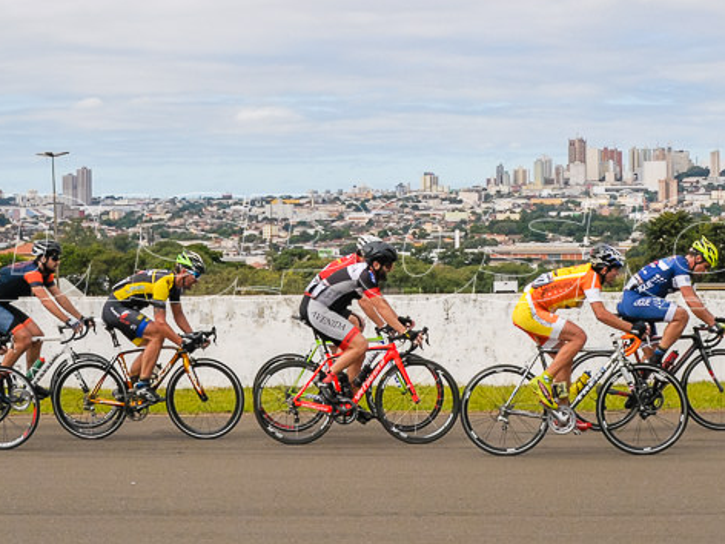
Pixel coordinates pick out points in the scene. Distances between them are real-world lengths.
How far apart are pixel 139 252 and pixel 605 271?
7552mm

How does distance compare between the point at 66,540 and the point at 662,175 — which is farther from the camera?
the point at 662,175

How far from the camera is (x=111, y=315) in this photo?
1159 cm

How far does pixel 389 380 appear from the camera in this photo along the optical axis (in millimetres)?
10948

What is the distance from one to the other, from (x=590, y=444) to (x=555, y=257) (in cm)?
458

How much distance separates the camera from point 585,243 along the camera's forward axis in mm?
15829

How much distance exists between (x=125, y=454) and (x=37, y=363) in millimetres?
1621

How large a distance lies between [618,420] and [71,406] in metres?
4.77

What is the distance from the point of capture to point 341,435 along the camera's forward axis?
11509mm

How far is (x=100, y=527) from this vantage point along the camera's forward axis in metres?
8.03

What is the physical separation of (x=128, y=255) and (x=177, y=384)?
18.0ft

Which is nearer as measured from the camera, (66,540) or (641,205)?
(66,540)

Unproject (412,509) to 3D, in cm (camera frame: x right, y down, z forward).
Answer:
(32, 151, 841)

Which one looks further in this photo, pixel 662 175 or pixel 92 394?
pixel 662 175

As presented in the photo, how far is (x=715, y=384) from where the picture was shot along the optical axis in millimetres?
11332

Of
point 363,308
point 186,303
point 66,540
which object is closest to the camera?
point 66,540

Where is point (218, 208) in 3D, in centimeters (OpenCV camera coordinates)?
(-238, -106, 2135)

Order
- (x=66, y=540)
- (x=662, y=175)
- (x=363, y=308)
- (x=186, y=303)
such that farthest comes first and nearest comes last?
(x=662, y=175), (x=186, y=303), (x=363, y=308), (x=66, y=540)

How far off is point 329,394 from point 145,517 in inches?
116

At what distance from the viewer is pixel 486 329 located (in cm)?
1530

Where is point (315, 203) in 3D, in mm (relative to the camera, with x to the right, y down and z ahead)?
(-784, -1145, 21581)

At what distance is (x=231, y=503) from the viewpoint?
8.69 m

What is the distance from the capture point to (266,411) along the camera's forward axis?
36.6 feet
